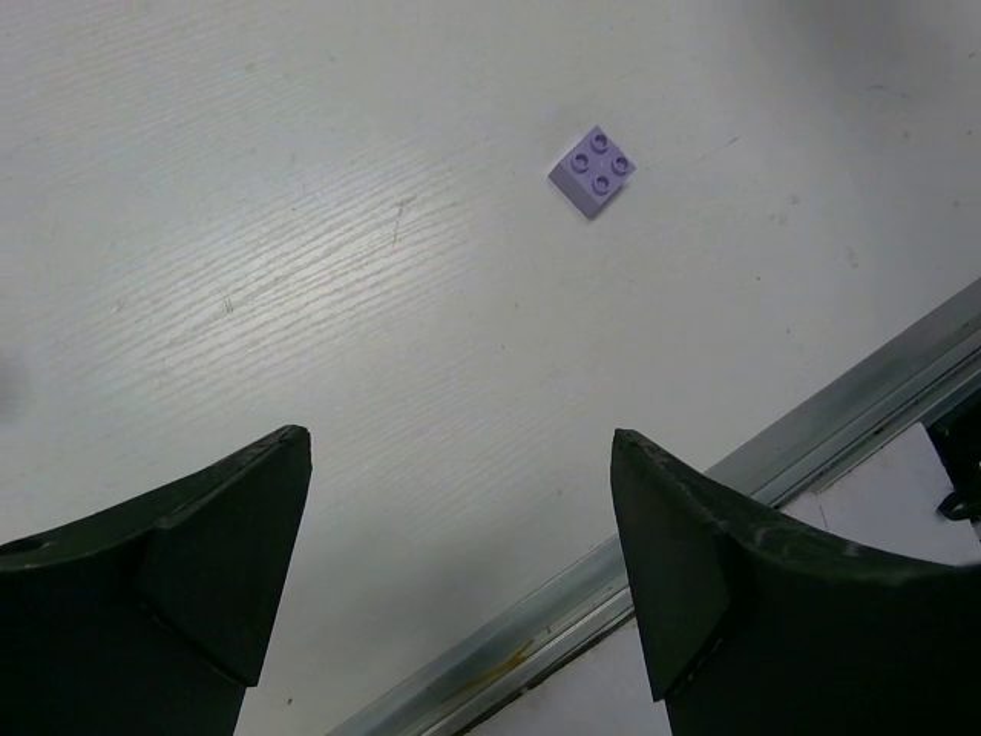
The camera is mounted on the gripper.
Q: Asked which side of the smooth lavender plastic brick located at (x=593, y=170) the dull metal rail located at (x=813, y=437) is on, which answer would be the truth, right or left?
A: Right.
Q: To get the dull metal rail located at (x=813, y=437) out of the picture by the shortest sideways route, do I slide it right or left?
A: Right.
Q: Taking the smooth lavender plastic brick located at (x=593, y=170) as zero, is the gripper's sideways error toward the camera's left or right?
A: Left.
